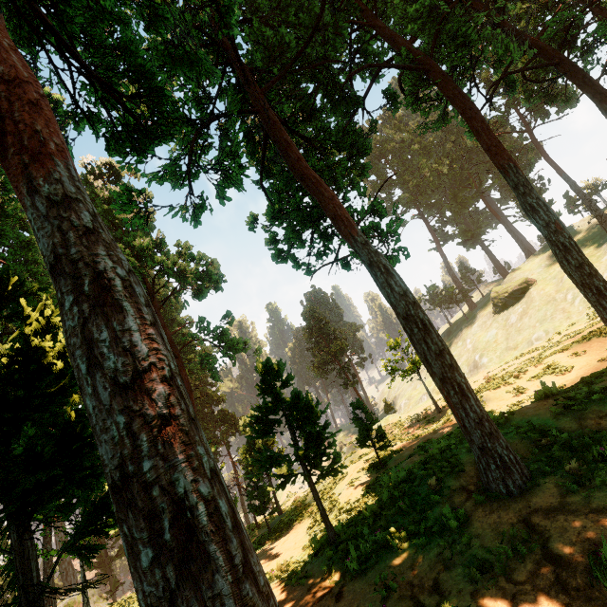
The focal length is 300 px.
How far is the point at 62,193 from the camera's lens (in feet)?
7.03

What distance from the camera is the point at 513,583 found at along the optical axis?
5.07 m

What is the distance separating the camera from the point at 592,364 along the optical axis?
14086mm

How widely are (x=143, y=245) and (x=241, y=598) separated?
60.6ft

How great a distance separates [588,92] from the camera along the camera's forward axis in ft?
36.7

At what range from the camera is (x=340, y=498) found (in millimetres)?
14344

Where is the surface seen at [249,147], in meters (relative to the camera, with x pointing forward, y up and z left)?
(14.77, 7.59, 2.61)

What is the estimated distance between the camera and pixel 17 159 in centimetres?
221

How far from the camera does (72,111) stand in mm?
8039

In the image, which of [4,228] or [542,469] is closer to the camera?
[542,469]

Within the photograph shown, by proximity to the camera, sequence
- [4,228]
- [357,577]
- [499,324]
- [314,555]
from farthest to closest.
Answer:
[499,324] → [4,228] → [314,555] → [357,577]

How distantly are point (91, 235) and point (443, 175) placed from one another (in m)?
71.9

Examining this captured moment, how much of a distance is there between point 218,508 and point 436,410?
94.6 ft

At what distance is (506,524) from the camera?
244 inches

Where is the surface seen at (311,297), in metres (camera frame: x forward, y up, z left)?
(79.00, 1.60, -2.10)

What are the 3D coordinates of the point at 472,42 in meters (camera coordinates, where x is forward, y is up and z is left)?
(11.65, 10.03, -6.50)

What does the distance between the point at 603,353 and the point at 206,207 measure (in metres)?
19.1

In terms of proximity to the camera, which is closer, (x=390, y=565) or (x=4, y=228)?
(x=390, y=565)

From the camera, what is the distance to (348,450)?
34.2 metres

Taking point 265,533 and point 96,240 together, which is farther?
point 265,533

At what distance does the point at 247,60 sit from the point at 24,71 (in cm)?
1788

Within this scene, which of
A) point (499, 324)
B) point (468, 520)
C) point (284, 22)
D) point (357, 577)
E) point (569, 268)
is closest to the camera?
point (468, 520)

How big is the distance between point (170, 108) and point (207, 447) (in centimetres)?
1126
